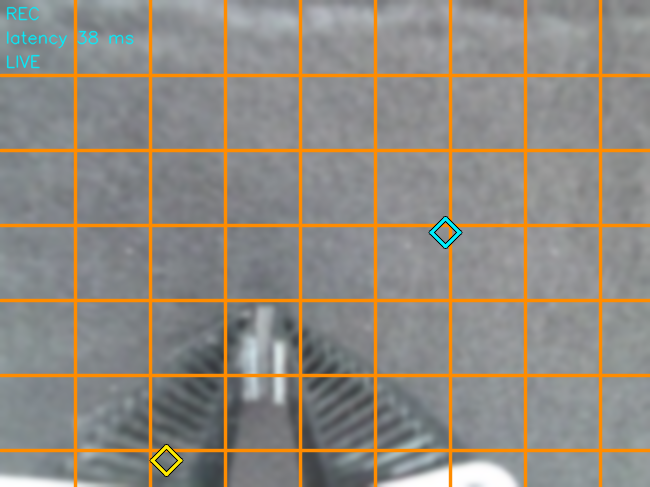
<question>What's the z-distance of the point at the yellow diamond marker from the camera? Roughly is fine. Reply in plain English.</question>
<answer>That's 0.08 metres.</answer>
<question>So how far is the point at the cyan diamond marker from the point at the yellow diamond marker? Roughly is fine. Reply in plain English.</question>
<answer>About 0.09 metres.</answer>
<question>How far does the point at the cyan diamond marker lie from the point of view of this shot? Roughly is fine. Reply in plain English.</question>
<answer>0.15 metres or so.</answer>
